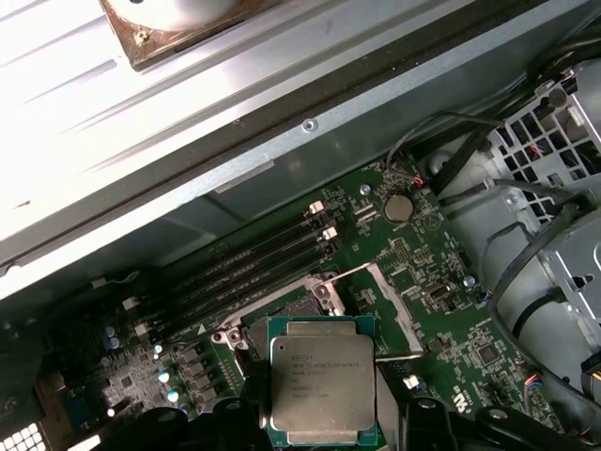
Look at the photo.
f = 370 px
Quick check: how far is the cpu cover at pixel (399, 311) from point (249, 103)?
~19.8 cm
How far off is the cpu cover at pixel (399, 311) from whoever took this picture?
Roughly 26.3 cm.
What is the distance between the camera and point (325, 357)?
15.0 cm or so.
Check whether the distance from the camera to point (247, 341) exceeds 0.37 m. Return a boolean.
false
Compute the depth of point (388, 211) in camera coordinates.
27.2 cm from the camera.
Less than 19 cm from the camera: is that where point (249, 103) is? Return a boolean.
false
